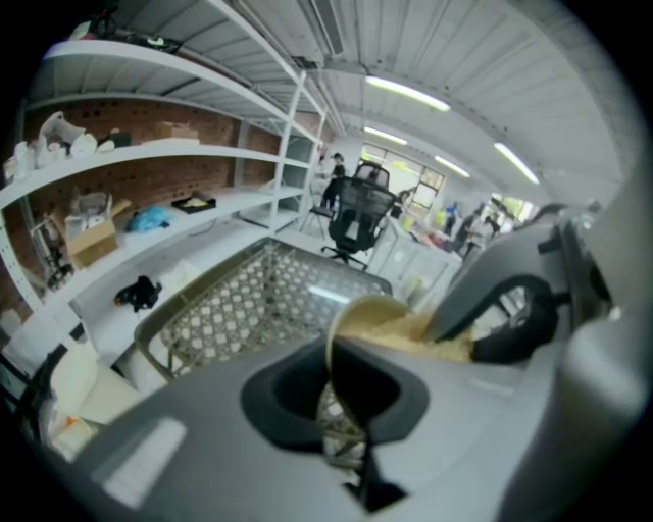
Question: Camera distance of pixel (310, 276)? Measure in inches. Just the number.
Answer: 21.3

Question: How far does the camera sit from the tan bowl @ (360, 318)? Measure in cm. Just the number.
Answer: 13.5

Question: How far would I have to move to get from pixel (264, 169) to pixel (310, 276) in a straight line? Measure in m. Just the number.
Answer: 2.227

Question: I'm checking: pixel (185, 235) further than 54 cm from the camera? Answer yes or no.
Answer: Yes

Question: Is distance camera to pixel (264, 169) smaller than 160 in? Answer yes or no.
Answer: Yes

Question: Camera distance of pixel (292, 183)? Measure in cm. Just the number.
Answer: 232.0

